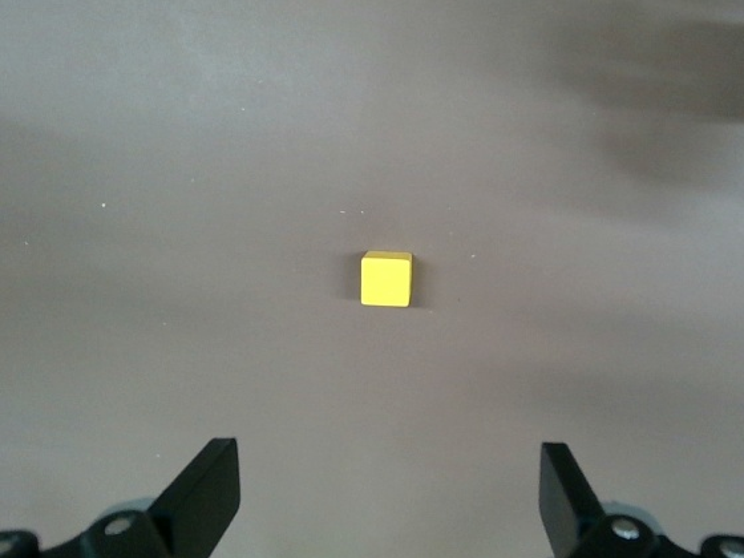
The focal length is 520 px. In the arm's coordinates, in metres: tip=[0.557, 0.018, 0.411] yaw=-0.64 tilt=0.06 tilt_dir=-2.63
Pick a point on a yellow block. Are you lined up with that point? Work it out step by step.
Yellow block: pixel (385, 271)
Spot straight below the gripper: (423, 260)
Gap right in the picture ≈ -0.037 m
Gap up in the picture ≈ -0.004 m
Picture right, in the arm's axes = (cos(yaw), sin(yaw)) = (cos(-0.64), sin(-0.64)) = (0.802, -0.597)
Picture up, in the arm's axes = (-sin(yaw), cos(yaw)) = (0.597, 0.802)
Move = gap right · picture right + gap up · picture up = -0.037 · (0.802, -0.597) + (-0.004) · (0.597, 0.802) = (-0.032, 0.019) m
Target = tip + move = (0.557, 0.018) + (-0.032, 0.019) = (0.525, 0.037) m
Distance to move = √((-0.032)² + 0.019²) = 0.037 m
Lined up (within 0.02 m)? 0.037 ≥ 0.02, so no
